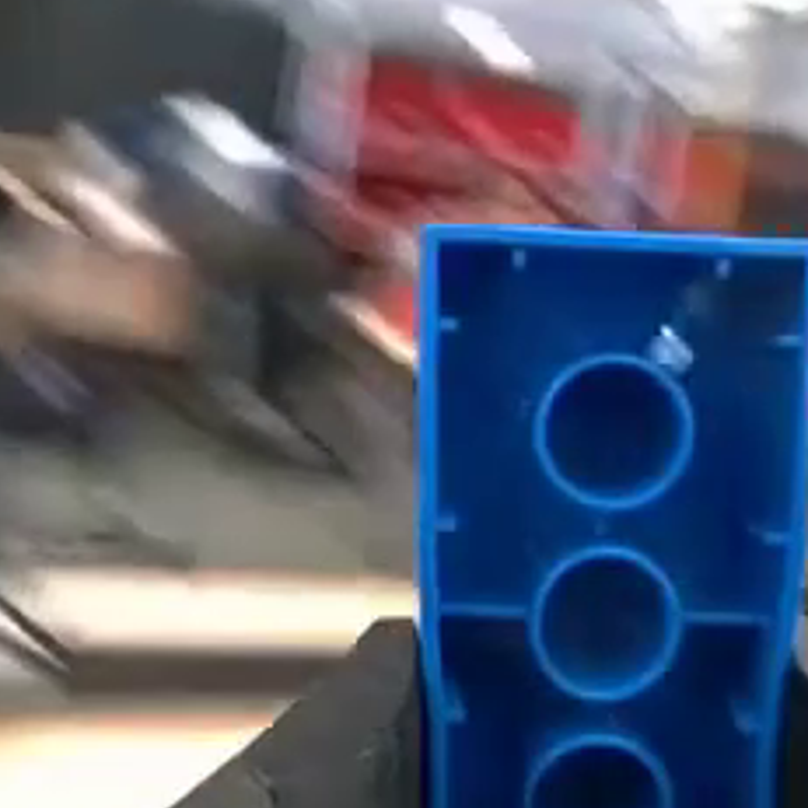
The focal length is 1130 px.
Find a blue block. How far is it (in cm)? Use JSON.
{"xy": [620, 344], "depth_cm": 9.1}
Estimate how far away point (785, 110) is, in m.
3.836
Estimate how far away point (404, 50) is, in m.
3.458
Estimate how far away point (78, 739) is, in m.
0.622
